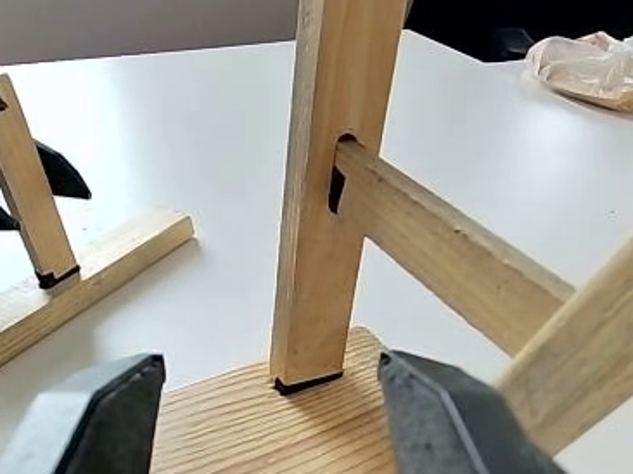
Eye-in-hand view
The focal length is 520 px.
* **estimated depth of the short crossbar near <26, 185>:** 296 mm
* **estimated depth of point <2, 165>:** 285 mm
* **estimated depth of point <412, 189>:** 176 mm
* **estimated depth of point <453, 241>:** 158 mm
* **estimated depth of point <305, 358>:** 235 mm
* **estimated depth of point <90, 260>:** 343 mm
